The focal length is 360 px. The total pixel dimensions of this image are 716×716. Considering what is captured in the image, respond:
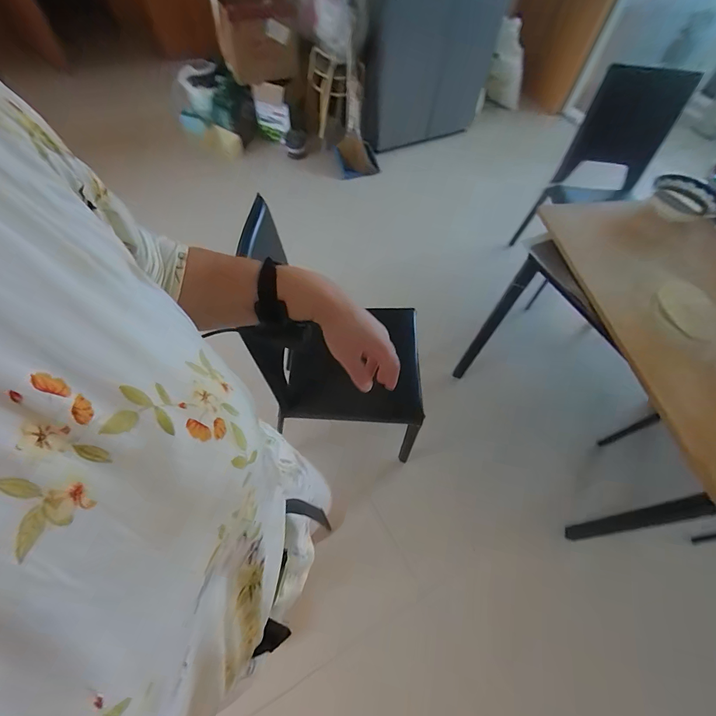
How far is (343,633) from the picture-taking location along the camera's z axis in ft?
3.16

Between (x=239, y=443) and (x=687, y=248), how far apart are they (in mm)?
1506

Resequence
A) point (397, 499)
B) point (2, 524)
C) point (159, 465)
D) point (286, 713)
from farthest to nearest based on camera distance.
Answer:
point (397, 499) → point (286, 713) → point (159, 465) → point (2, 524)

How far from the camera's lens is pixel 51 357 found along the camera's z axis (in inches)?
5.94

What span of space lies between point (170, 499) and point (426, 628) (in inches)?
41.31

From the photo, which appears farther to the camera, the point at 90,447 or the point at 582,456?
the point at 582,456

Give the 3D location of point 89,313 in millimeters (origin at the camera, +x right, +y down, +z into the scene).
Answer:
(-126, -21, 171)

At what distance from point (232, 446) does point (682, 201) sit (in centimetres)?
151.5

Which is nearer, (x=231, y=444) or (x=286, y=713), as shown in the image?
(x=231, y=444)

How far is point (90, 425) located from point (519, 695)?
1.17 meters

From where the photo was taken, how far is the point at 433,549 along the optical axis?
1.06m

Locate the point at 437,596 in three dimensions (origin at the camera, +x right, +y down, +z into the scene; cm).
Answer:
(22.1, 67.0, 98.4)

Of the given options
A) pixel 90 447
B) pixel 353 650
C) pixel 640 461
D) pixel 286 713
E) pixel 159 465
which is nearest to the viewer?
pixel 90 447

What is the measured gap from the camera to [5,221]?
157 mm

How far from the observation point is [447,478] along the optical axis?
1.41m

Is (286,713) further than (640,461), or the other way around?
(640,461)

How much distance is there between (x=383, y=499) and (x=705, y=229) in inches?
51.21

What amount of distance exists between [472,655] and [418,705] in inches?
6.97

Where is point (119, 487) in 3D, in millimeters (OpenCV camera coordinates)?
(-110, 60, 164)

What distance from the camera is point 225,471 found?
0.20m

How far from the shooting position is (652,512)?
97.5cm

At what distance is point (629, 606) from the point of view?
1123 mm

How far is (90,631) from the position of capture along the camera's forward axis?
151mm
